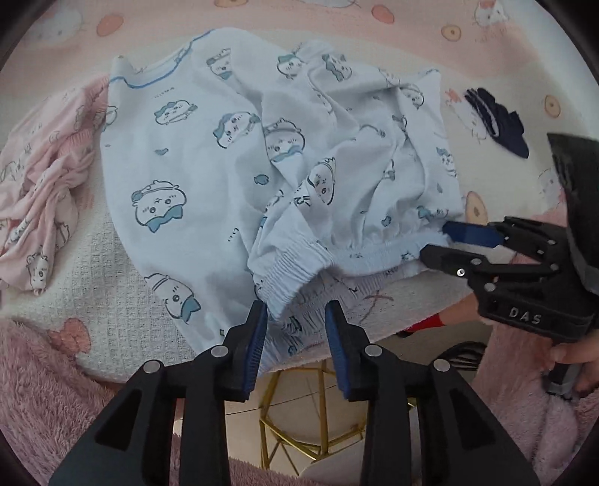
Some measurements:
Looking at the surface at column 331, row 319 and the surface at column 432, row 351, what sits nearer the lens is the surface at column 331, row 319.
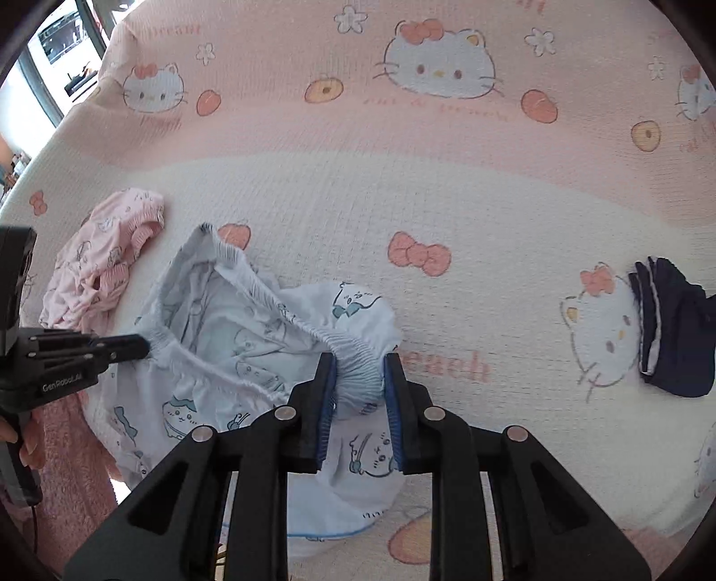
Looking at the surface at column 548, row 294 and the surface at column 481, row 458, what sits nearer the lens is the surface at column 481, row 458.
